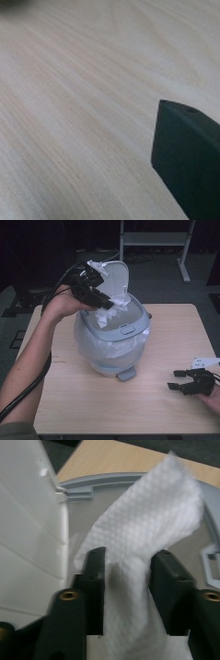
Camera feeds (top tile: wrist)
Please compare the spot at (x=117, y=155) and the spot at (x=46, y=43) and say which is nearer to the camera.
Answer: The spot at (x=117, y=155)
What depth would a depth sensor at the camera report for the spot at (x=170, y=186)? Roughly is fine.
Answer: 10 centimeters
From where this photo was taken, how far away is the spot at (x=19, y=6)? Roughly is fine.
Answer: 21 centimeters
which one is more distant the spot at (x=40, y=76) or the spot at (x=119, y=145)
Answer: The spot at (x=40, y=76)
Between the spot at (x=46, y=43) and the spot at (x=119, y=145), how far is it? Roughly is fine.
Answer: 8 centimeters
